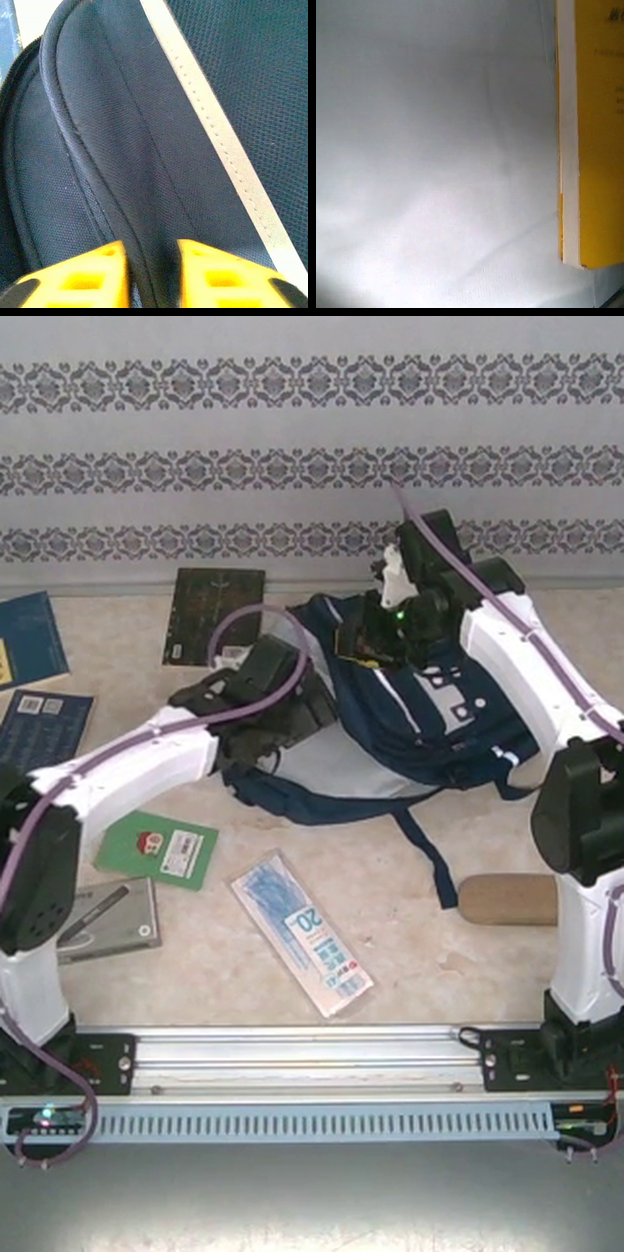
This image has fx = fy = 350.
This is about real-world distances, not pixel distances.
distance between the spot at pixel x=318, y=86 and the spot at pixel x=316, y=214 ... 2.7 inches.
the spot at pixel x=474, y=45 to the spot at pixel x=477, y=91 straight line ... 1.2 inches.
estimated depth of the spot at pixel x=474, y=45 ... 9.1 inches.
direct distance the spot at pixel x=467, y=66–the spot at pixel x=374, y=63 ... 2.3 inches.
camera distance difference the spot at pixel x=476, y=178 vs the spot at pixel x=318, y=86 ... 1.6 inches.
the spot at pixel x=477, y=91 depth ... 9.0 inches.
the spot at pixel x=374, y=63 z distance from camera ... 7.9 inches.
